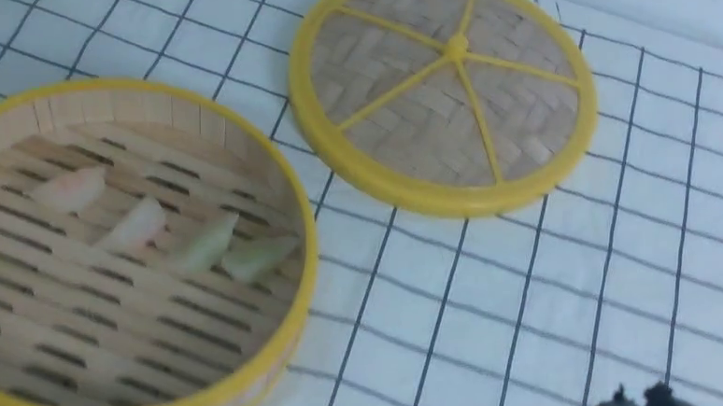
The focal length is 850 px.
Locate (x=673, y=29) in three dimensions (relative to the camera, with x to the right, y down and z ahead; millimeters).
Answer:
(253, -140, 720)

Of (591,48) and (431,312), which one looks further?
(591,48)

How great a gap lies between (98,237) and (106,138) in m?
0.073

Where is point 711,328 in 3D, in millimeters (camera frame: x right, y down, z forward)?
(223, 81, 554)

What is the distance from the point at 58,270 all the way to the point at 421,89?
275 mm

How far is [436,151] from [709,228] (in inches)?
7.77

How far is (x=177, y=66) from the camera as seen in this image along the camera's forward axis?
608mm

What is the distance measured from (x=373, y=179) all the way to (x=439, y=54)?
11.8 cm

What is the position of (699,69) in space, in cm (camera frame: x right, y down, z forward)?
(26.2, -10.3, 68.8)

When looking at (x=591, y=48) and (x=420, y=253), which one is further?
(x=591, y=48)

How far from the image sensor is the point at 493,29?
64.3cm

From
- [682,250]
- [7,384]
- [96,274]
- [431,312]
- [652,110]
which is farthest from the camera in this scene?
[652,110]

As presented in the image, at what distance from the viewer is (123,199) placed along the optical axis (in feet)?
1.658

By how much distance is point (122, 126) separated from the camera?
20.90 inches

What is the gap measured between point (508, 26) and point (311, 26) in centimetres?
14.8

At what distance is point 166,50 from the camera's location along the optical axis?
2.016 feet

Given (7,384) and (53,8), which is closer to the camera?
(7,384)

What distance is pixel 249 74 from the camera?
2.014ft

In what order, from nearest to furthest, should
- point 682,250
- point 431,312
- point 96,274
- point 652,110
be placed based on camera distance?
point 96,274
point 431,312
point 682,250
point 652,110

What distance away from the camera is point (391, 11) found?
2.088ft

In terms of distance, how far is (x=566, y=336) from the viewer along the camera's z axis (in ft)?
1.750

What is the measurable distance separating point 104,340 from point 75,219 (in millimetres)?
81

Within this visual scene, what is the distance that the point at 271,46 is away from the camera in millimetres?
633
